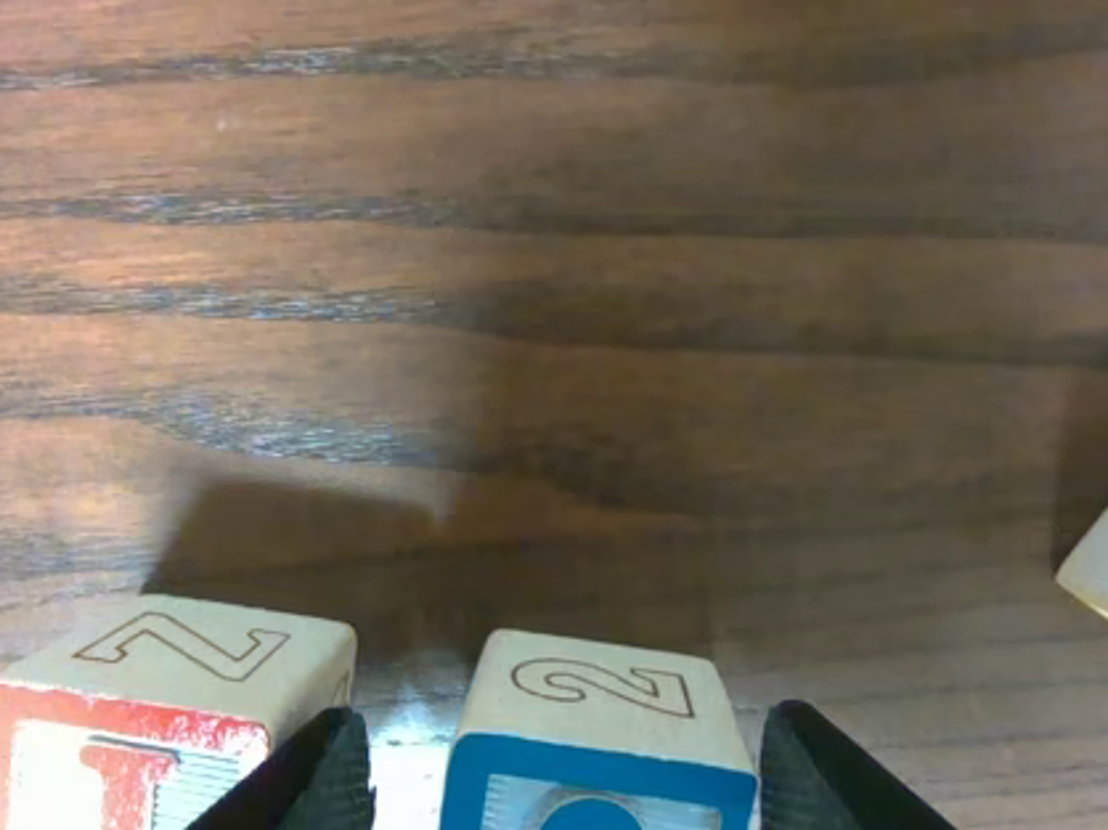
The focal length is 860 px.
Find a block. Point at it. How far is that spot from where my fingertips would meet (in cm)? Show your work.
Where the fingertips would meet: pixel (552, 773), depth: about 9.5 cm
Block: pixel (600, 780), depth: about 8.1 cm
Ahead = object depth - fingertip depth = 8.1 - 9.5 = -1.4 cm
Right of the fingertips: about 0.5 cm
Down from the fingertips: about -0.4 cm
Distance = sqrt(ahead^2 + right^2 + down^2) = sqrt((-1.4)^2 + 0.5^2 + (-0.4)^2) = 1.5 cm
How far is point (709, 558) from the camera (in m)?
0.109
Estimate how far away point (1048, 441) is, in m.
0.106
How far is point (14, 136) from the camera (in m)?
0.107
